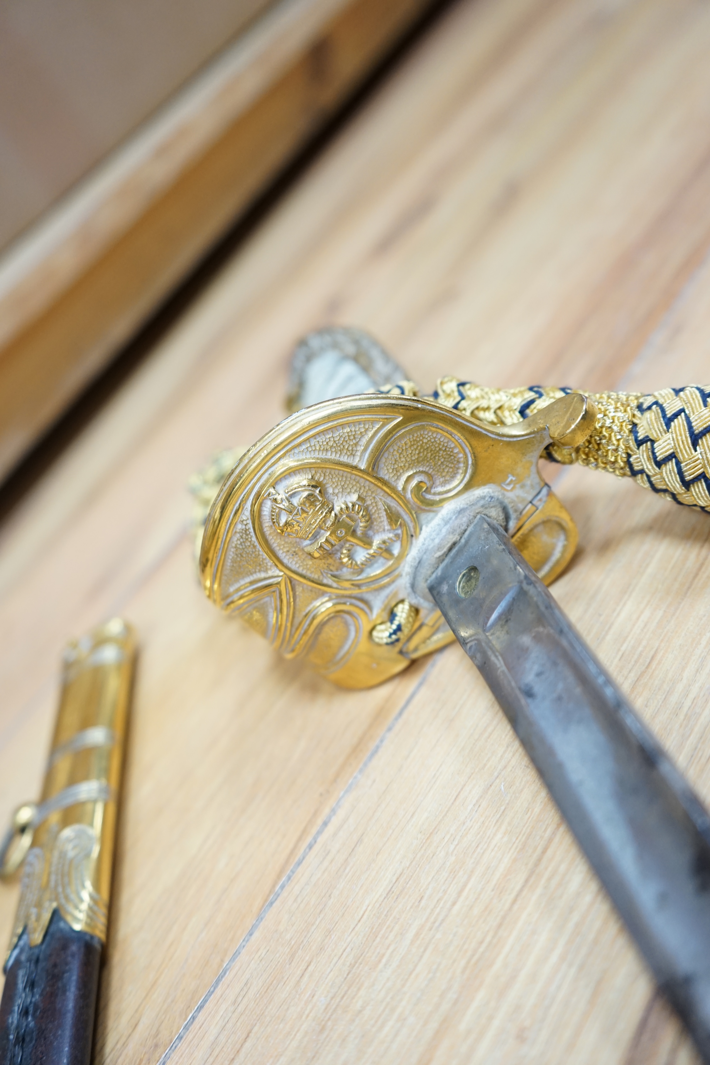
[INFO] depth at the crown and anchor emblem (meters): 0.289
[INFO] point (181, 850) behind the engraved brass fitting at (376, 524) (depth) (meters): 0.066
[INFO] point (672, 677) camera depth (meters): 0.290
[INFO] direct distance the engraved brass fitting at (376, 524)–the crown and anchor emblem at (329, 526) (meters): 0.014
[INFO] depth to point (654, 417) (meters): 0.281
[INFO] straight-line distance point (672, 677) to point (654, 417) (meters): 0.070
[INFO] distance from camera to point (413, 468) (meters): 0.288
